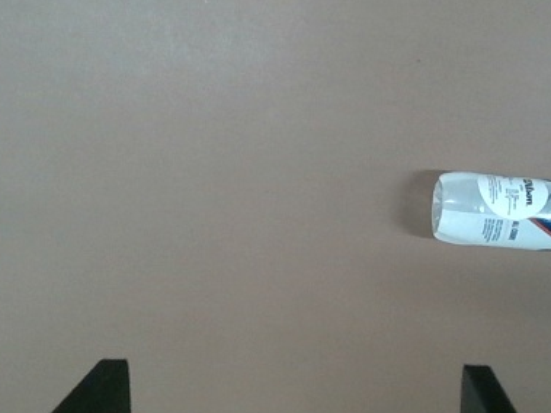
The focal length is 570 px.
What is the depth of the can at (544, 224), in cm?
57.0
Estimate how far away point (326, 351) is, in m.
0.65
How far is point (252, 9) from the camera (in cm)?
59.8
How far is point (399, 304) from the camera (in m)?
0.64
